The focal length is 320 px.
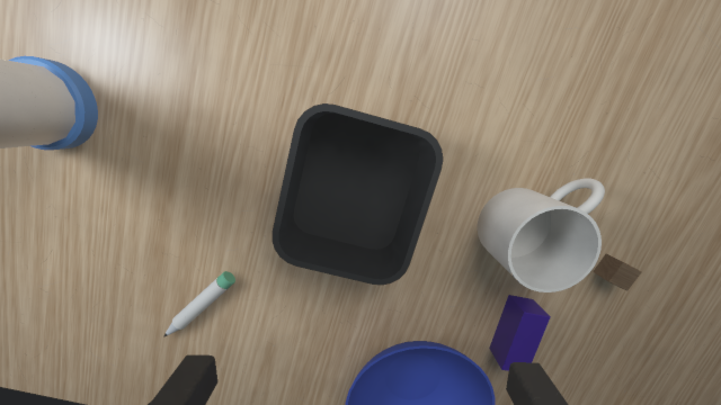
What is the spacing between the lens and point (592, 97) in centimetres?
34.0

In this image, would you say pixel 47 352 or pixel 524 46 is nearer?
pixel 524 46

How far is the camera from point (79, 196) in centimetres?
35.9

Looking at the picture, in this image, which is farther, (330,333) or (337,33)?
(330,333)

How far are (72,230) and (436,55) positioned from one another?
1.481 feet

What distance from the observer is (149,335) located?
40.6 cm

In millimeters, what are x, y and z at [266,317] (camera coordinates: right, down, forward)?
(-118, 145, 401)

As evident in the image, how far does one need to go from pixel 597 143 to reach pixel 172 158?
0.467 m

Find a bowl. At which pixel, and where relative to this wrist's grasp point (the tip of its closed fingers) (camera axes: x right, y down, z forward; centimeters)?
(420, 378), offset (7.9, 17.4, 31.2)

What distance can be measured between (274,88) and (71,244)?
0.993 ft

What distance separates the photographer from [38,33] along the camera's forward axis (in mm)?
317

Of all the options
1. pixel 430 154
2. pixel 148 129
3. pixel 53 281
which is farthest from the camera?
pixel 53 281

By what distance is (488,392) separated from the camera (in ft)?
1.233

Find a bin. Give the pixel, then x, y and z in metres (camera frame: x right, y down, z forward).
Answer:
(355,194), at (-0.006, -0.010, 0.360)

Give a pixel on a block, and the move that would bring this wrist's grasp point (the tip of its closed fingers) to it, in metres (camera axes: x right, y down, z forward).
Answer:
[518, 331], offset (0.181, 0.089, 0.256)

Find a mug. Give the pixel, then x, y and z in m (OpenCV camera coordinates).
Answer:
[544, 239], at (0.216, 0.043, 0.375)

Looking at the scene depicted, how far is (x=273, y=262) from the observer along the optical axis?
383 mm

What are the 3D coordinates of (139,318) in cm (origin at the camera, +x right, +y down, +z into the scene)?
(-27.7, 14.6, 40.0)

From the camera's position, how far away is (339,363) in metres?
0.420

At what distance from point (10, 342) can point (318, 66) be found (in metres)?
0.517

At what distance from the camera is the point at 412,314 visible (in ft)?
1.322

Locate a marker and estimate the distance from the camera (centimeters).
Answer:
(202, 302), 37.5 centimeters

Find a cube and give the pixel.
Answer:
[616, 272]
